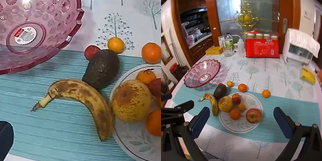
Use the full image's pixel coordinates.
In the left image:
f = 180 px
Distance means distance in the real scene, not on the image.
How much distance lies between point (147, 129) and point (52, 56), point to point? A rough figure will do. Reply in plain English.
Roughly 20 cm in a straight line.
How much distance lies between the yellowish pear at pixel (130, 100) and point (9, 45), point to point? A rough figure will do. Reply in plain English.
Roughly 30 cm in a straight line.
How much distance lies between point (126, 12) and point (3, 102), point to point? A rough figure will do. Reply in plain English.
Roughly 36 cm in a straight line.
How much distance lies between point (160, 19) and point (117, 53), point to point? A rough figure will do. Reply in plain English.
Roughly 17 cm in a straight line.
